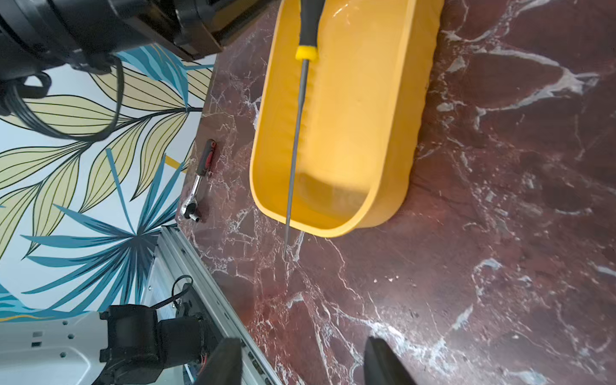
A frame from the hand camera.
Depth of point x=574, y=114 from the viewer? 18 cm
Depth of point x=221, y=32 from the viewer? 16 cm
Depth of point x=429, y=126 from the viewer? 24 cm
Depth of point x=404, y=125 from the viewer? 21 cm
Depth of point x=311, y=33 from the viewer? 15 cm
